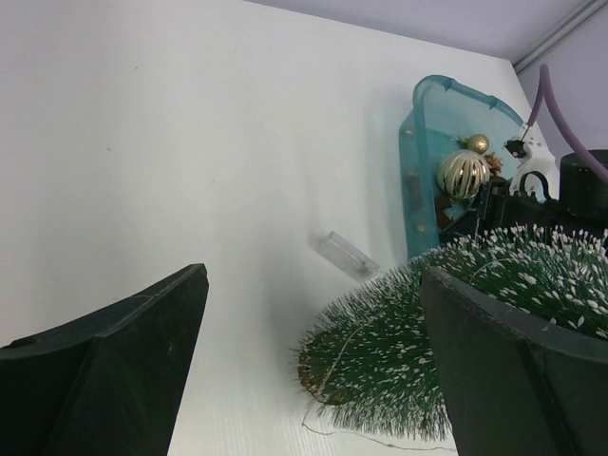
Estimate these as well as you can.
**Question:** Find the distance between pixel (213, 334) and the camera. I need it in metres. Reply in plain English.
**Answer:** Pixel (213, 334) lies at roughly 0.386 m from the camera.

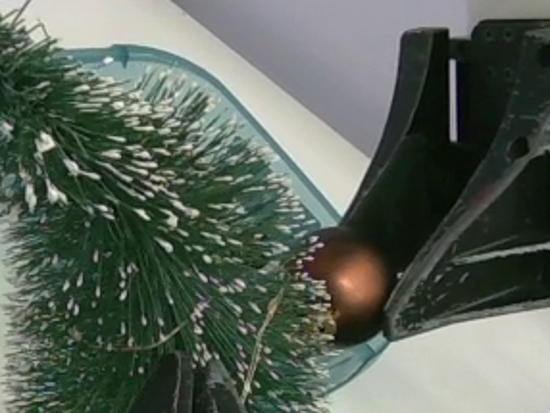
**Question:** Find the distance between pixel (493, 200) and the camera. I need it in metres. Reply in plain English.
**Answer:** Pixel (493, 200) lies at roughly 0.280 m from the camera.

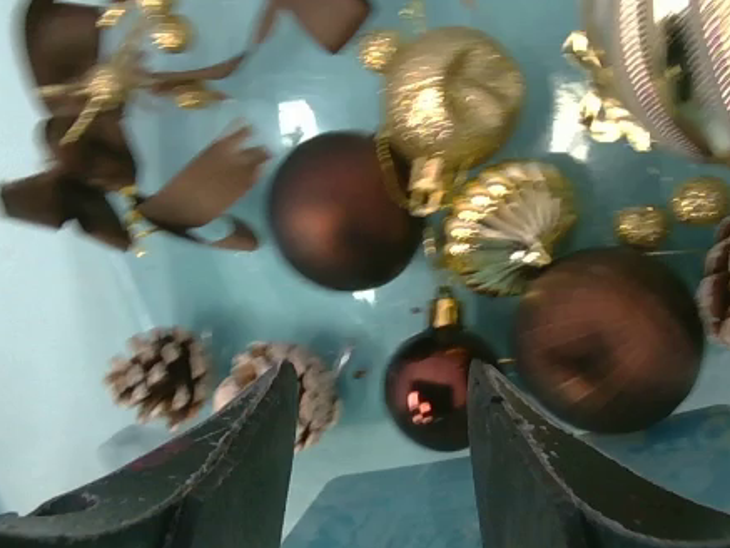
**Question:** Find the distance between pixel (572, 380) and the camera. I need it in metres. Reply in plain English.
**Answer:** Pixel (572, 380) lies at roughly 0.155 m from the camera.

